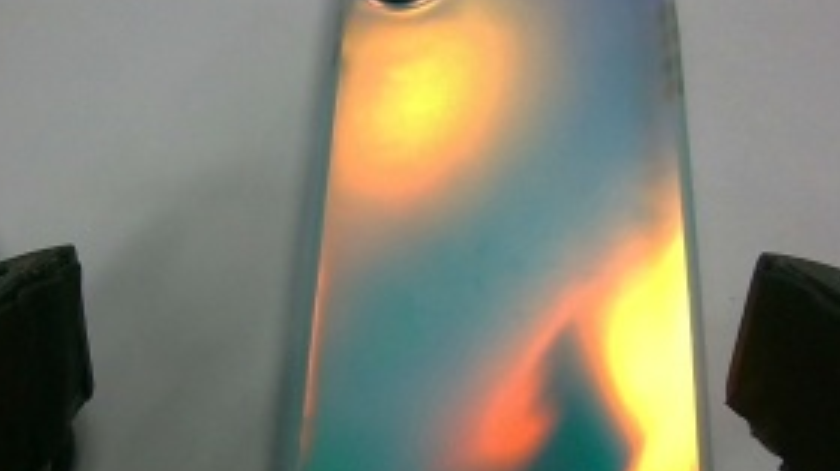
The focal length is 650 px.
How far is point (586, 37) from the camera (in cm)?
15.1
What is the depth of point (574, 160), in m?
0.14
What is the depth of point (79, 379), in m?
0.09
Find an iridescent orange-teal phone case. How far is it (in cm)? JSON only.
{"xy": [499, 217], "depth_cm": 13.8}
